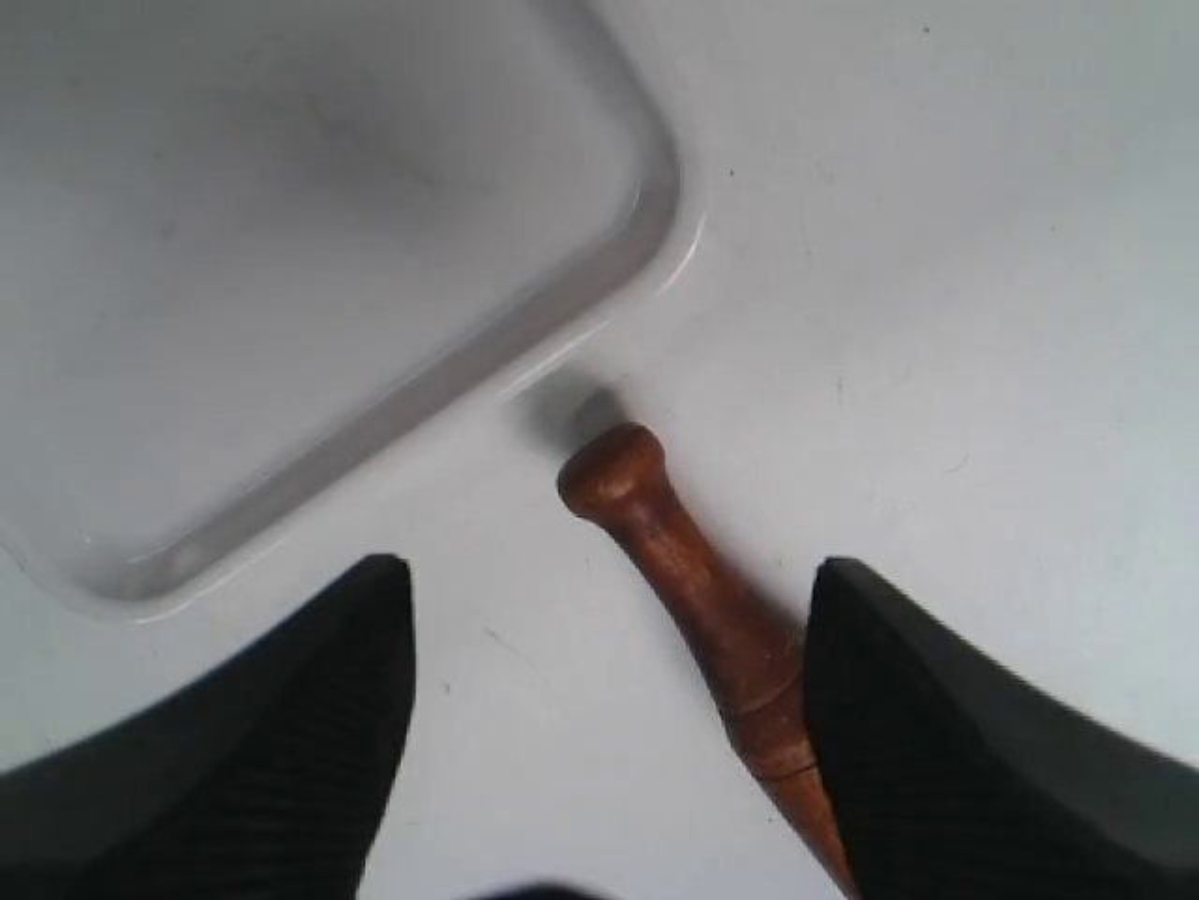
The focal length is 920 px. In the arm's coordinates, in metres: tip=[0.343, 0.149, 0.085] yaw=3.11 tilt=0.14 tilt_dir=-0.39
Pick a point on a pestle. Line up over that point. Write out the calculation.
Pestle: at (694, 580)
Where the gripper would land: (652, 458)
Error right in the image ≈ 0.010 m
Error up in the image ≈ -0.026 m
Image right, in the arm's axes = (cos(yaw), sin(yaw)) = (cos(3.11), sin(3.11)) = (-1.000, 0.032)
Image up, in the arm's axes = (-sin(yaw), cos(yaw)) = (-0.032, -1.000)
Move = error right * image right + error up * image up = 0.010 * (-1.000, 0.032) + (-0.026) * (-0.032, -1.000) = (-0.009, 0.026) m
Goal = tip + move = (0.343, 0.149) + (-0.009, 0.026) = (0.334, 0.175) m
Length of the move = sqrt((-0.009)^2 + 0.026^2) = 0.028 m
Already lined up (within 0.02 m)? 0.028 >= 0.02, so no
